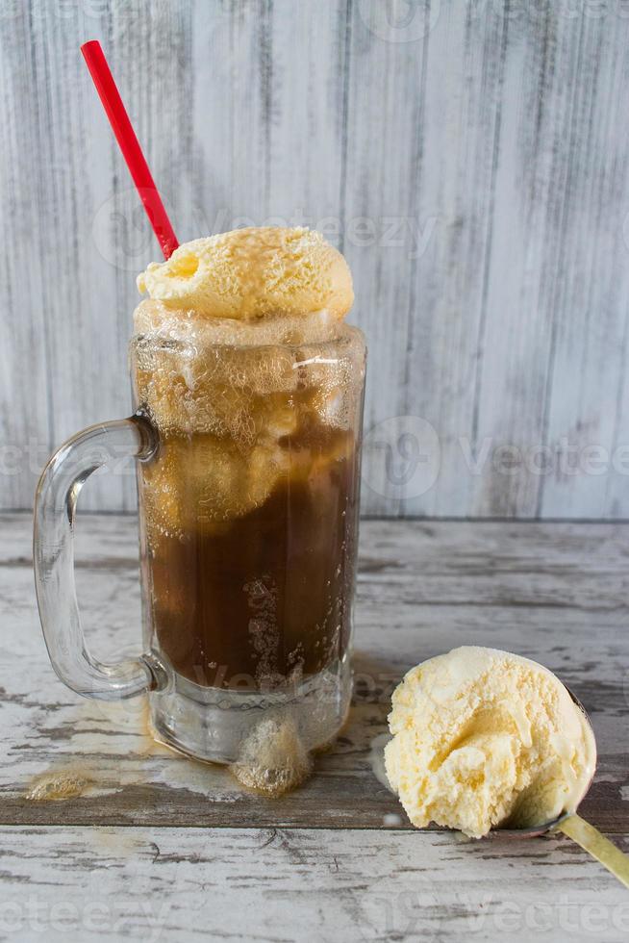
Q1. I'd like the distance from the camera to the vanilla ice cream scoop at (253,276). Measure in centimeters. Number only.
A1. 44

Q2. Is the mug handle at (62,559) out past 20 centimeters from the camera?
A2. Yes

Q3. For point (590,634) and the root beer float at (250,462), how much farther from the camera is the first (centimeters)? Number only.
A3. 13

Q4. How much distance lies between the vanilla ice cream scoop at (253,276) and the root beer float at (250,462), point to point (centimeters)? Number only.
A4. 7

Q5. From the camera, how far is point (249,534) (centimeters)? Number only.
A5. 46

